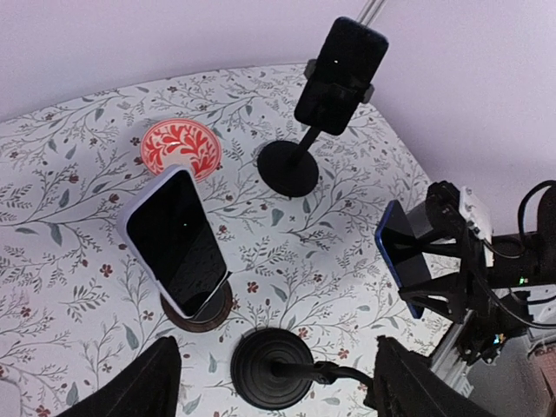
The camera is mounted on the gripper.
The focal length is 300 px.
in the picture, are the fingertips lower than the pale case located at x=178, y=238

yes

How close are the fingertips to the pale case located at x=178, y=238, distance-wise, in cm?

about 16.2 centimetres

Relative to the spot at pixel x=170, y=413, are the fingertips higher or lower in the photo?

higher

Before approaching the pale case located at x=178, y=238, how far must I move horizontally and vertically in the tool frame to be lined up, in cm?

8.0 centimetres to the left / 3.8 centimetres down

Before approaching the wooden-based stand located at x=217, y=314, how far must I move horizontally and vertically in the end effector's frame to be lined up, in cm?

7.4 centimetres to the left / 18.8 centimetres down

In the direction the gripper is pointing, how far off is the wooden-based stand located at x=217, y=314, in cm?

about 19.6 centimetres

